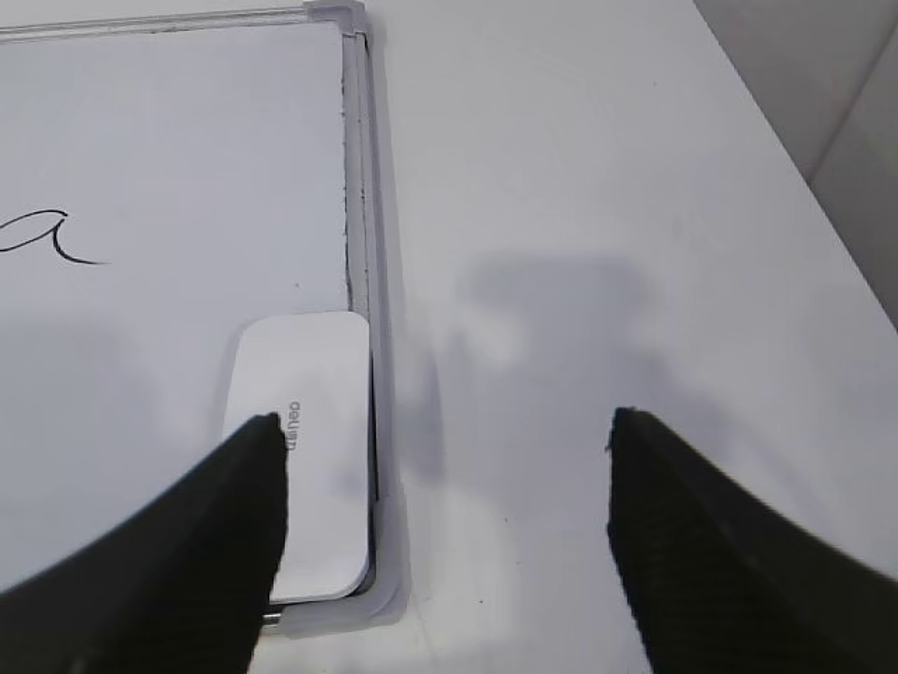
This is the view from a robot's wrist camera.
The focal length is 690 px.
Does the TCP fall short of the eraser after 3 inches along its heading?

Yep.

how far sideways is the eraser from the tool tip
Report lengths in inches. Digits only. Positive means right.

-2.1

